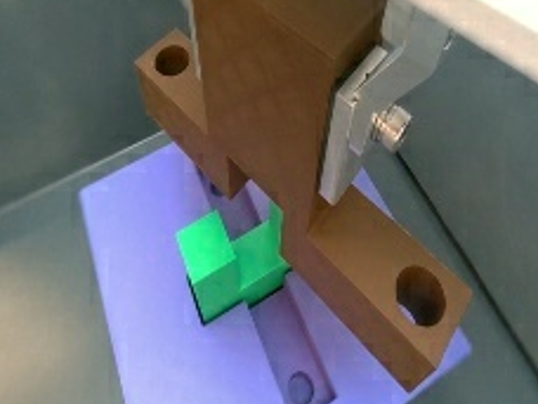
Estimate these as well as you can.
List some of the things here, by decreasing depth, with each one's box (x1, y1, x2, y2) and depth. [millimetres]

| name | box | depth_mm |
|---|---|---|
| green plastic block | [234, 222, 290, 305] | 277 |
| green plastic block | [177, 210, 241, 321] | 233 |

